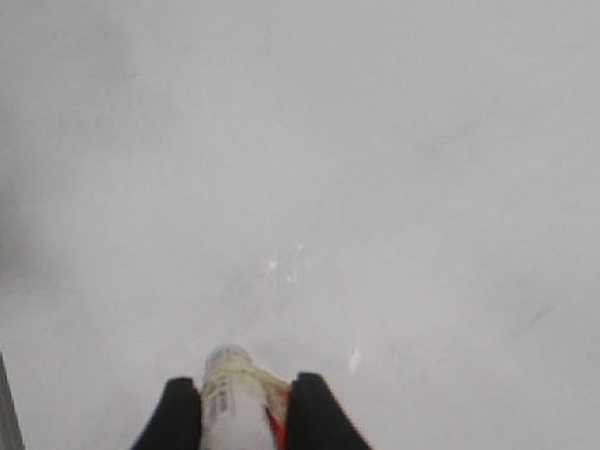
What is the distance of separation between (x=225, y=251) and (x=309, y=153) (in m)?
0.053

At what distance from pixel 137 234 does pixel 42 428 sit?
0.093 metres

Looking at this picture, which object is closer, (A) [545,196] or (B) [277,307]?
(A) [545,196]

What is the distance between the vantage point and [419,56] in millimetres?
280

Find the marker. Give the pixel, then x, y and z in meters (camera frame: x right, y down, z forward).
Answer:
(236,412), at (-0.008, 0.025, 0.090)

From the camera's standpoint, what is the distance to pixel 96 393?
0.282m

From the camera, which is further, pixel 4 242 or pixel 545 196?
pixel 4 242

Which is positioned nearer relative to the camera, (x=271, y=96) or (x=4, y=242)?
(x=271, y=96)

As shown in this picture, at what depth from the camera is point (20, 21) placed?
448 mm

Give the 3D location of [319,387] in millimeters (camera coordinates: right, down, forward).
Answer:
(3, 26, 110)

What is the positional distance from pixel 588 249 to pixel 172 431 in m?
0.165

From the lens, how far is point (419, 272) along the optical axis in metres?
0.240

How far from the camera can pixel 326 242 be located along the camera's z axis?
0.263 metres

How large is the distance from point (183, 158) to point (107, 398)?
0.114 m

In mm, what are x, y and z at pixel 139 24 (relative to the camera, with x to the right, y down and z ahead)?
(-90, -112, 383)

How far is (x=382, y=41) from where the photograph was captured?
0.293 metres

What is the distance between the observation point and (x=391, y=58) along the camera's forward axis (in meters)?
0.287

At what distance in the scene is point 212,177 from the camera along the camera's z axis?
1.001 ft
